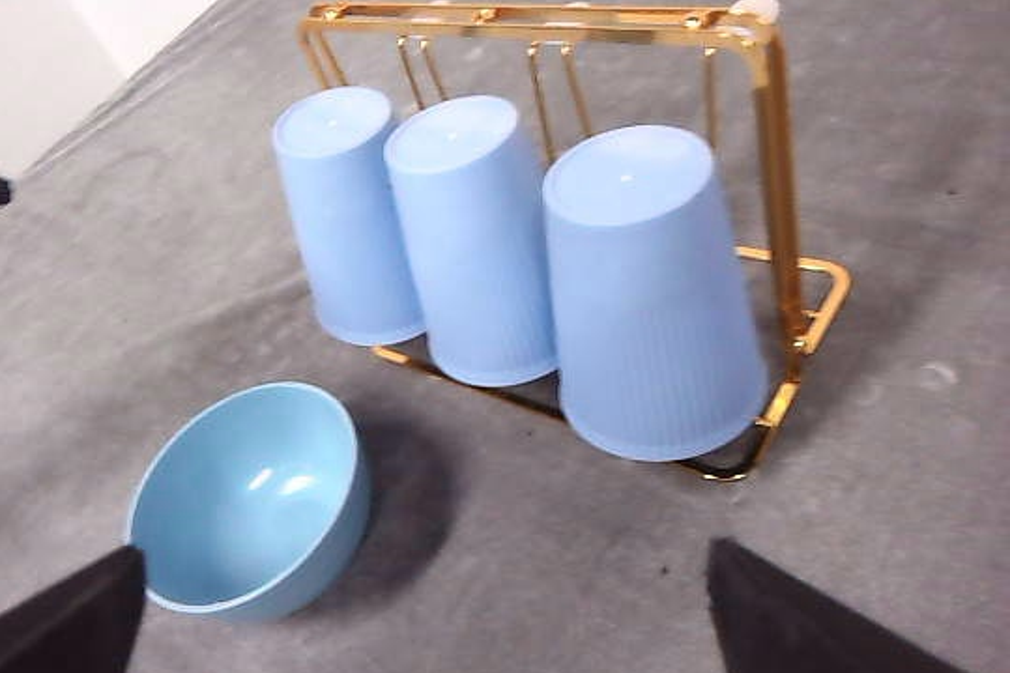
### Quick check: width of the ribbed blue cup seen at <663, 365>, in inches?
2.6

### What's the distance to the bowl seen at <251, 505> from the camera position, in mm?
437

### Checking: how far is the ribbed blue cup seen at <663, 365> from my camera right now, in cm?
30.0

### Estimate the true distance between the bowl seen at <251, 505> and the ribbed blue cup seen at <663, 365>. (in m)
0.234

